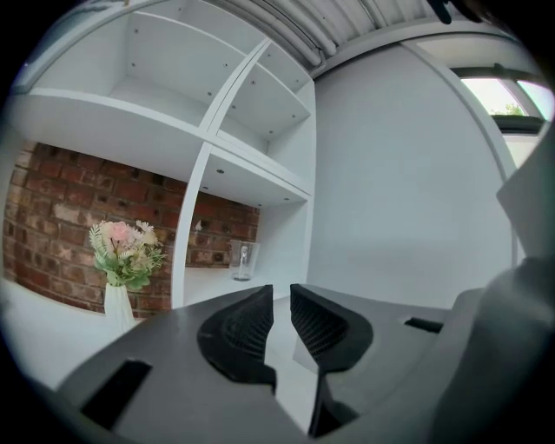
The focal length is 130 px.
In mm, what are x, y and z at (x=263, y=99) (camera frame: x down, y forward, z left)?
(-423, 353, 49)

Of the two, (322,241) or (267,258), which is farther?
(322,241)

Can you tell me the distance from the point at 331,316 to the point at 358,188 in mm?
681

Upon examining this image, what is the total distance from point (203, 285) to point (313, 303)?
0.263m

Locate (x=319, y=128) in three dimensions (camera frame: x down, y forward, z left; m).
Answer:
(-0.687, 0.813, -0.303)

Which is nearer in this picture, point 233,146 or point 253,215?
point 233,146

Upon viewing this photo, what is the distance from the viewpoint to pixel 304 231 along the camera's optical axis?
341 mm

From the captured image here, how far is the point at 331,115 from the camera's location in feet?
2.462

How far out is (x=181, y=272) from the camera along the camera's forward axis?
0.151 metres

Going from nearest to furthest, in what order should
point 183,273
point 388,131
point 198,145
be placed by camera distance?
1. point 183,273
2. point 198,145
3. point 388,131

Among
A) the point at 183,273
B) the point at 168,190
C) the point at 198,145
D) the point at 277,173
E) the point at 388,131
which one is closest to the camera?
the point at 183,273

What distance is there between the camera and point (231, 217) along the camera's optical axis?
0.521 metres

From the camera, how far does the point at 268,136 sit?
1.766 feet

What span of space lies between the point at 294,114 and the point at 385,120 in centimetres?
55.6

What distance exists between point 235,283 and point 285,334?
22.5 centimetres

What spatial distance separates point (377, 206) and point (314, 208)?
33.3cm

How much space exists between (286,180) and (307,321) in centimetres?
27.2

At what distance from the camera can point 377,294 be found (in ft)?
1.436

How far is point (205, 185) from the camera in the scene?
1.043ft

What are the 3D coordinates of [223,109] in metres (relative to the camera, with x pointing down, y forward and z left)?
(-0.206, 0.185, 0.099)

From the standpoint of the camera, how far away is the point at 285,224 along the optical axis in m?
0.396

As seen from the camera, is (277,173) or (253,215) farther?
(253,215)

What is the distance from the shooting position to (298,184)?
0.321m
